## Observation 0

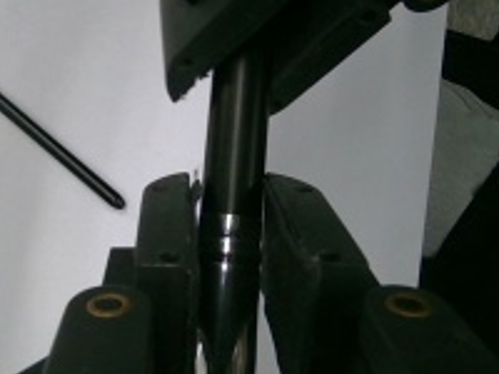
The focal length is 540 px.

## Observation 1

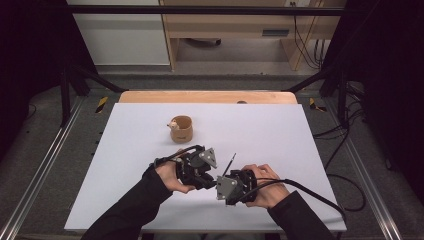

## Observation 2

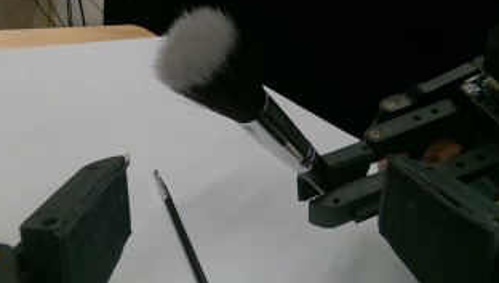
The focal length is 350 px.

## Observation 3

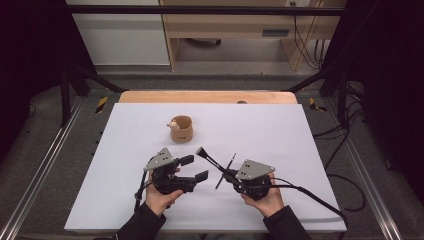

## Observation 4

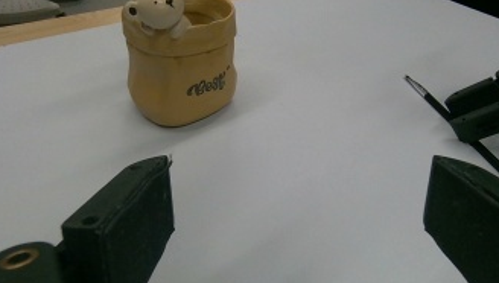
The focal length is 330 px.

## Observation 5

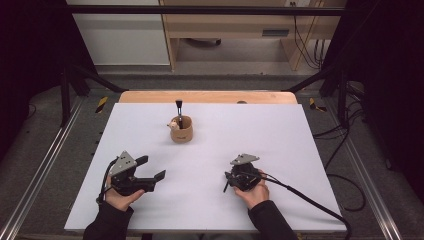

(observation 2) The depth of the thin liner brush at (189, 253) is 237 millimetres.
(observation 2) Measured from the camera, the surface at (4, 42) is 426 millimetres away.
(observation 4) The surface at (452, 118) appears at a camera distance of 281 millimetres.
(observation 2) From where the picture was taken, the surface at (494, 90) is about 179 millimetres away.
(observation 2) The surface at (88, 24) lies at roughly 1793 millimetres from the camera.
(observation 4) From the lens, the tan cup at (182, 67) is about 229 millimetres away.
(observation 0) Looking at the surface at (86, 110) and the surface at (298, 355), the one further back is the surface at (86, 110).
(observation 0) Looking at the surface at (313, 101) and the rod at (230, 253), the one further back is the surface at (313, 101).
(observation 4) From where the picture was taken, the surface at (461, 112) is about 277 millimetres away.
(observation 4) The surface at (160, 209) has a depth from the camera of 90 millimetres.
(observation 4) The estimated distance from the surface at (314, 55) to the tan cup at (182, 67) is 181 millimetres.
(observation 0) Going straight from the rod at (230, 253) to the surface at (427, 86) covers 178 millimetres.
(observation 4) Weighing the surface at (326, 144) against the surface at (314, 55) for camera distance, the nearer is the surface at (326, 144).
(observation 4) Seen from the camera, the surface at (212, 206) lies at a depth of 207 millimetres.
